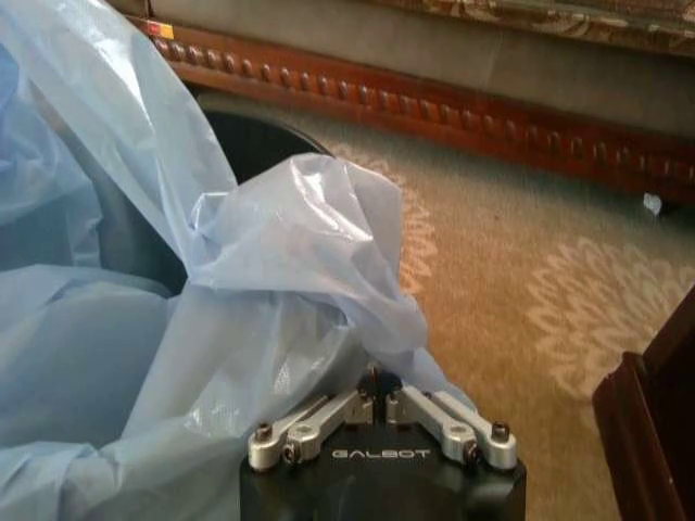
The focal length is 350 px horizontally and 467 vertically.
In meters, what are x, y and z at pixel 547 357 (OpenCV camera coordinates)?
(0.278, 0.098, 0.498)

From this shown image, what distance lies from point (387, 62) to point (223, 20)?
0.326m

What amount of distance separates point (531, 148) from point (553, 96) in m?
0.073

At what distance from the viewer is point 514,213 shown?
712 mm

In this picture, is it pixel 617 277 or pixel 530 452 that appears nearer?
pixel 530 452

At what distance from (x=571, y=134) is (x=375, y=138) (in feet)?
1.323

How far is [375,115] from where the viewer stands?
69.0 centimetres

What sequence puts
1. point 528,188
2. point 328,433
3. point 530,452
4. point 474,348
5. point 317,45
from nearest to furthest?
1. point 328,433
2. point 530,452
3. point 474,348
4. point 317,45
5. point 528,188

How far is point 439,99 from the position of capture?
65.4 cm

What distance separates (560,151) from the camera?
64.7 cm

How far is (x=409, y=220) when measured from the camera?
26.13 inches

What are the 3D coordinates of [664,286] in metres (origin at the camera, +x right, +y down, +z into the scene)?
(0.547, 0.027, 0.614)

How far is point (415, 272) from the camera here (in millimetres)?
581

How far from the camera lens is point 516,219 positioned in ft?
2.291

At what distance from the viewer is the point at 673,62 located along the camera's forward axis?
557mm

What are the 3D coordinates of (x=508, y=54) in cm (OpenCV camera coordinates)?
(27.0, -27.0, 60.2)

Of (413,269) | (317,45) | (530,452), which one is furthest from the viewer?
(317,45)

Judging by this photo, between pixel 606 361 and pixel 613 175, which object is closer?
pixel 606 361

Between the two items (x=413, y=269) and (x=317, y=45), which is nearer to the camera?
(x=413, y=269)

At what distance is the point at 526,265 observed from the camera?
61.8 centimetres

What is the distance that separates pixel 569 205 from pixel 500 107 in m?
0.248

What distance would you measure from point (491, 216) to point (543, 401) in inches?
12.53

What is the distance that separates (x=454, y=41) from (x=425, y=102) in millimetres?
89
